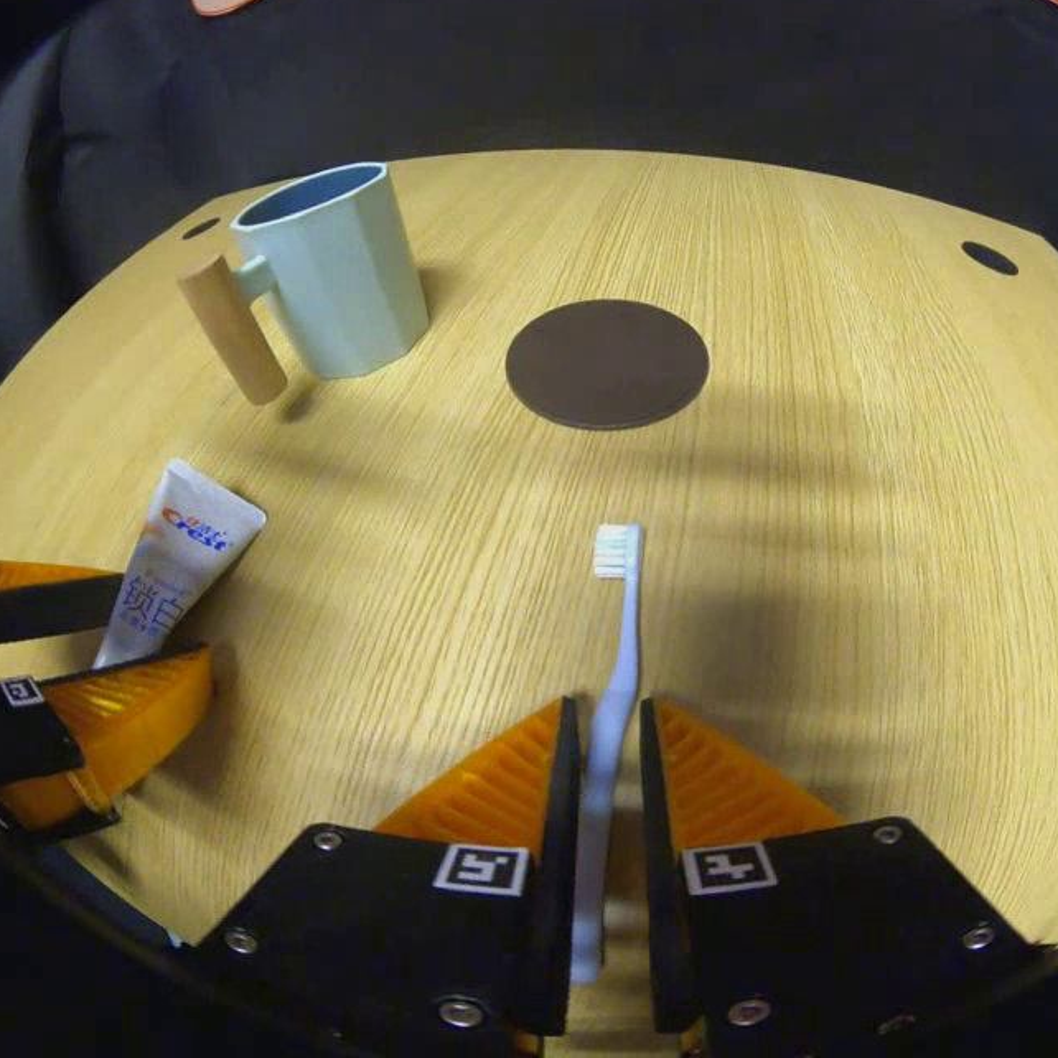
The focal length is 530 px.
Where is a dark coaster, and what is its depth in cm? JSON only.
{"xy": [607, 360], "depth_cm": 23.9}
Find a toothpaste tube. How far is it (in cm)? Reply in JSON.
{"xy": [205, 519], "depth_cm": 16.1}
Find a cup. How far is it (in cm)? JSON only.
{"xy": [322, 231], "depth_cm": 17.1}
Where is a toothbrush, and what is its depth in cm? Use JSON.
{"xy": [622, 533], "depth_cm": 18.4}
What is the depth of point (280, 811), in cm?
11.9
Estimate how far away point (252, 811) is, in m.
0.117
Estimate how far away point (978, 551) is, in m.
0.173
